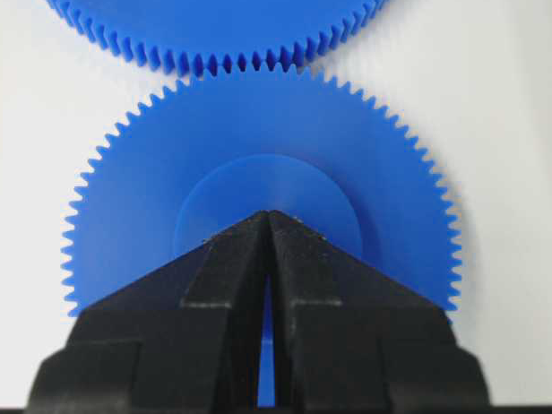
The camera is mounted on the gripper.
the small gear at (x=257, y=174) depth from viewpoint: 17 cm.
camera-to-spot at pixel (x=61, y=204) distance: 21 cm.
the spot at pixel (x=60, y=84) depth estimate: 21 cm.
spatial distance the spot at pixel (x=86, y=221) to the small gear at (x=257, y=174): 5 cm.
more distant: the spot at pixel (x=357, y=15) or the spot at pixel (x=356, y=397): The spot at pixel (x=357, y=15).
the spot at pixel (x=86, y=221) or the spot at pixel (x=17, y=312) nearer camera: The spot at pixel (x=86, y=221).
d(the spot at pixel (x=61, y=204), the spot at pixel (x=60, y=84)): 4 cm.
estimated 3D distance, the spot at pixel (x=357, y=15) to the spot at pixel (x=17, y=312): 15 cm.
